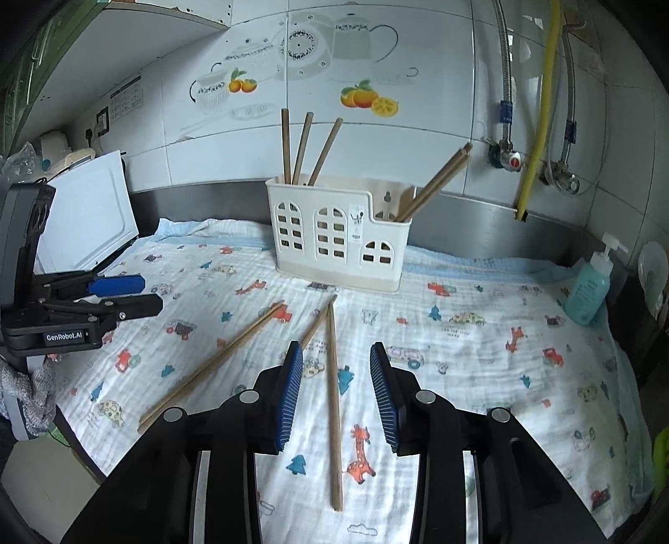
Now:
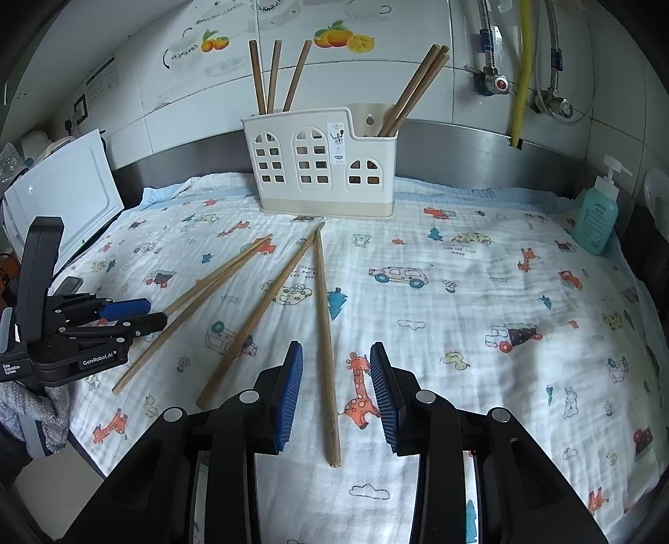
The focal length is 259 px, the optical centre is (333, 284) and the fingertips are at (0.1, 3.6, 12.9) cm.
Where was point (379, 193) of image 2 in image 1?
[389, 271]
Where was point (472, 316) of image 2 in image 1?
[457, 397]
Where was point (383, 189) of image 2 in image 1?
[393, 268]
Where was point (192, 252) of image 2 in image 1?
[211, 306]
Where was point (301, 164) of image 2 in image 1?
[320, 237]
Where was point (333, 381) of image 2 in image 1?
[339, 446]
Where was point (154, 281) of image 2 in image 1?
[175, 331]
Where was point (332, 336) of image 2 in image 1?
[340, 409]
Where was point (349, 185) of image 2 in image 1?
[362, 262]
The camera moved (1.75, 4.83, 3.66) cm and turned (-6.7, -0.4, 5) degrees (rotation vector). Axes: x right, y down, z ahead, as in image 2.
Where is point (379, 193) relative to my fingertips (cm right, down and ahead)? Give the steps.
Same point in image 1: (389, 271)
Lens distortion: too large to triangulate
Depth by eye ≈ 29.7 cm
Right of the camera ≈ 5.6 cm
Down from the camera ≈ -11.2 cm
From the fingertips = (right, down, depth) - fingertips = (5.6, -11.2, 29.7) - (0.1, 3.6, 12.9) = (5.5, -14.8, 16.8) cm
Would closing now pinch that exact spot? no
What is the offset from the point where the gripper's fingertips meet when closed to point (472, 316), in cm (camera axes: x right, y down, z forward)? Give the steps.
Same point in image 1: (457, 397)
Lens distortion: too large to triangulate
Depth by eye ≈ 19.3 cm
Right of the camera ≈ 11.6 cm
Down from the camera ≈ 2.7 cm
From the fingertips = (right, down, depth) - fingertips = (11.6, 2.7, 19.3) - (0.1, 3.6, 12.9) = (11.5, -0.9, 6.4) cm
Would closing now pinch that exact spot? no
